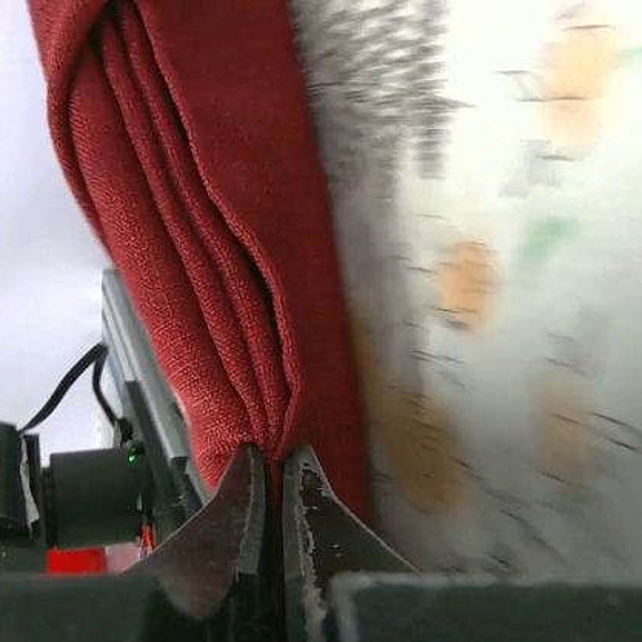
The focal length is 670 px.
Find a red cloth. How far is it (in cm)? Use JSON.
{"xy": [176, 88], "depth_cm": 16.2}
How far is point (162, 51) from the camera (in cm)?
16.5
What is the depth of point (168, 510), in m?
0.390
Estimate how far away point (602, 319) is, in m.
0.101
